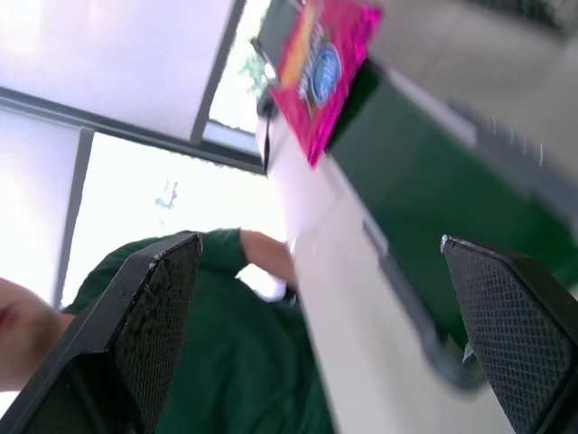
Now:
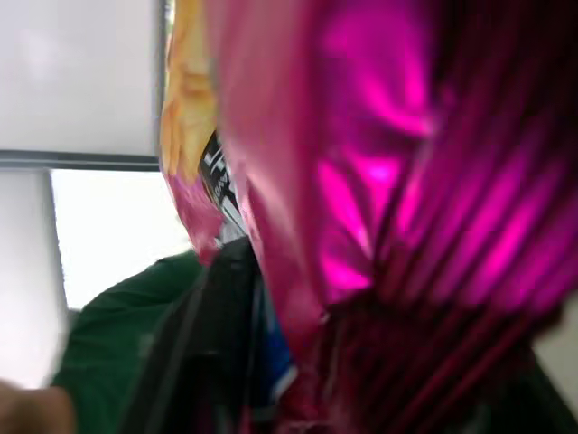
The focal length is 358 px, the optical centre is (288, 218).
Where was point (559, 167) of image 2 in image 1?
out of view
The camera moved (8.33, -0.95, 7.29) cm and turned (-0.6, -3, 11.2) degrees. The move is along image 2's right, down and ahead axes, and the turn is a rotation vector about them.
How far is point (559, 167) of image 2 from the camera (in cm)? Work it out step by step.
Same point in image 1: out of view, so can't triangulate
Depth ~ 5.7 cm
